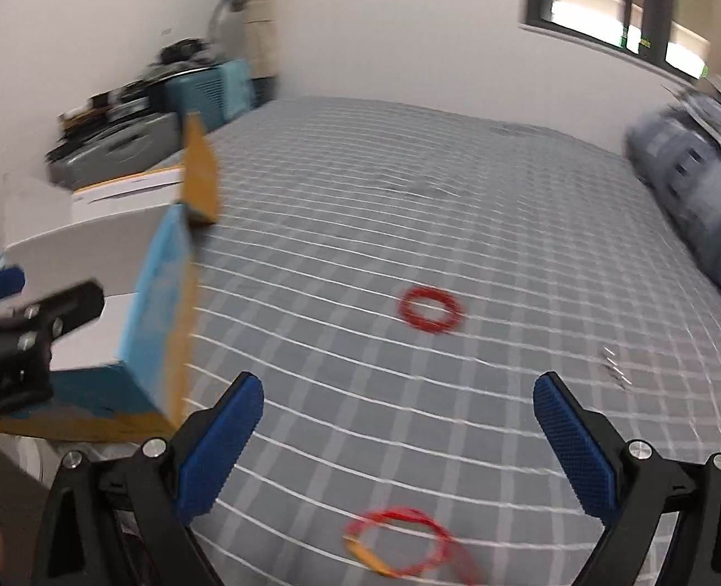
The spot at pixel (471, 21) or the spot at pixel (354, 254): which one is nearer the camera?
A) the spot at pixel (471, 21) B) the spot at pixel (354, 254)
B
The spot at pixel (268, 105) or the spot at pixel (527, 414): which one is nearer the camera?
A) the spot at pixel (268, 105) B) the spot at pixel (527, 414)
B
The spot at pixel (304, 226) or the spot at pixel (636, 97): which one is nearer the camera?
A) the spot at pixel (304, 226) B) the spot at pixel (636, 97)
A
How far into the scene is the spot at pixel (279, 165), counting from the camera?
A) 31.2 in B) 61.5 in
A
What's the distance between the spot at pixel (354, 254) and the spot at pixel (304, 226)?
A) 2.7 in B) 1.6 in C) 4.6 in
C
